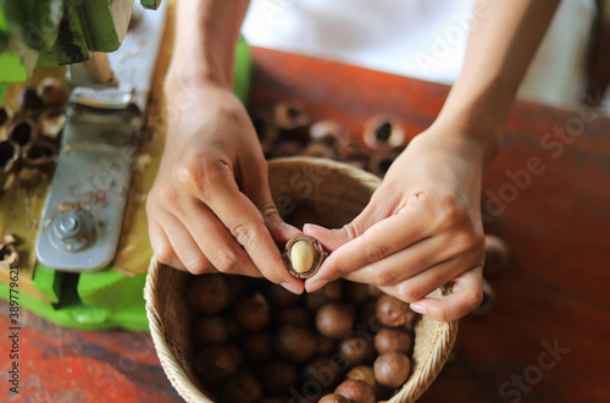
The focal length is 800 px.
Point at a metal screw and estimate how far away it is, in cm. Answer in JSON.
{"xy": [72, 231], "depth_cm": 37.4}
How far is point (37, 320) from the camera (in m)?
0.402
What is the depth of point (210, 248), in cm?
33.4
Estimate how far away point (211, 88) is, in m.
0.371
